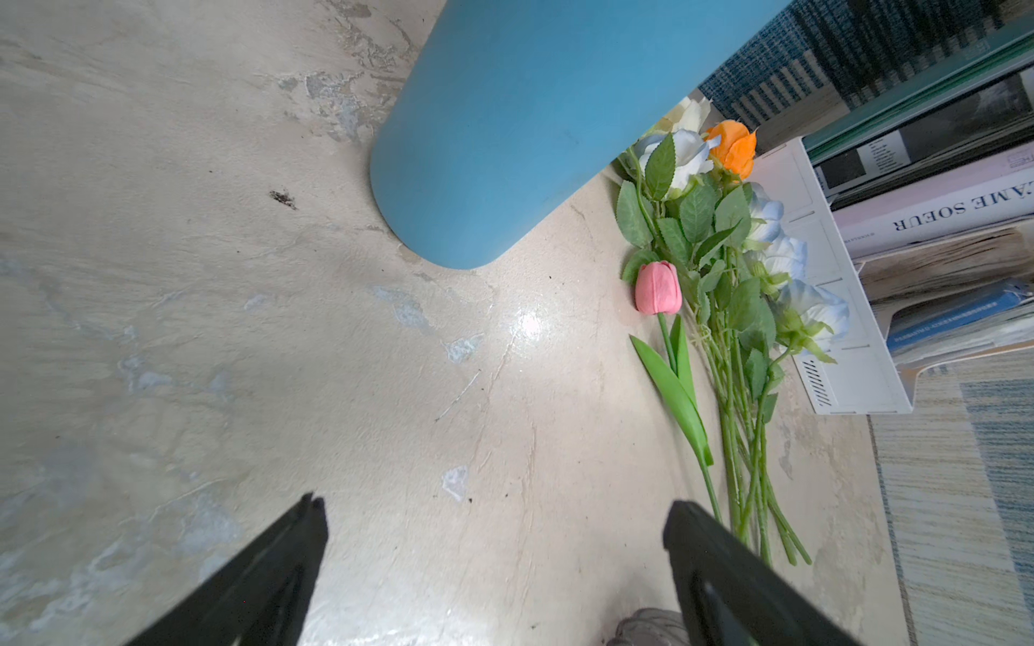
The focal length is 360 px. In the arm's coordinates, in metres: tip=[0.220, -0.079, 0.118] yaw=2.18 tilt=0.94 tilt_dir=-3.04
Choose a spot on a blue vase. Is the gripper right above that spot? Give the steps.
Blue vase: pixel (540, 84)
Where the gripper would land: (382, 483)
Offset right in the picture: about 0.001 m
Offset up in the picture: about 0.119 m
Picture right, in the arm's axes = (cos(yaw), sin(yaw)) = (cos(2.18), sin(2.18)) = (-0.572, 0.820)
Picture up, in the arm's axes = (-sin(yaw), cos(yaw)) = (-0.820, -0.572)
Move = offset right * picture right + offset up * picture up = 0.001 * (-0.572, 0.820) + 0.119 * (-0.820, -0.572) = (-0.098, -0.067) m
New position = tip + move = (0.220, -0.079) + (-0.098, -0.067) = (0.122, -0.146) m
Distance to move = sqrt((-0.098)^2 + (-0.067)^2) = 0.119 m
Lined up (within 0.02 m)? 0.119 >= 0.02, so no
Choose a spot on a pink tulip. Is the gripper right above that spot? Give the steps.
Pink tulip: pixel (658, 292)
Where the gripper would land: (382, 483)
Offset right in the picture: about 0.202 m
Offset up in the picture: about 0.125 m
Picture right, in the arm's axes = (cos(yaw), sin(yaw)) = (cos(2.18), sin(2.18)) = (-0.572, 0.820)
Picture up, in the arm's axes = (-sin(yaw), cos(yaw)) = (-0.820, -0.572)
Move = offset right * picture right + offset up * picture up = 0.202 * (-0.572, 0.820) + 0.125 * (-0.820, -0.572) = (-0.218, 0.094) m
New position = tip + move = (0.220, -0.079) + (-0.218, 0.094) = (0.002, 0.015) m
Distance to move = sqrt((-0.218)^2 + 0.094^2) = 0.237 m
Lined up (within 0.02 m)? 0.237 >= 0.02, so no
